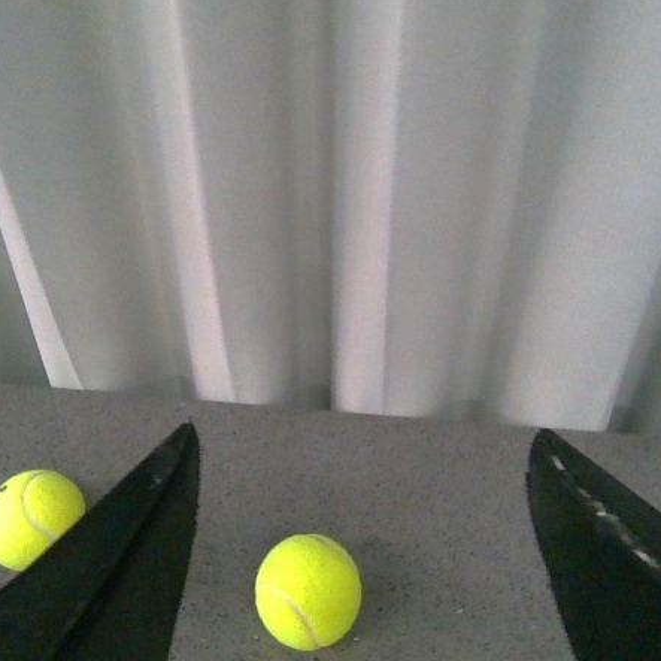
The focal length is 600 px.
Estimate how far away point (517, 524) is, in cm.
46.0
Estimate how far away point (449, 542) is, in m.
0.448
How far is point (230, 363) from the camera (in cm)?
55.1
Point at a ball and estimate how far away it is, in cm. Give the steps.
Position in the image: (308, 579)
Edge pixels: (255, 592), (360, 592)
Apparent size = 360 − 255 = 105 px
True size ≈ 6.6 cm
Depth = focal length × true size ÷ apparent size = 600 × 6.6 ÷ 105 = 37.7 cm
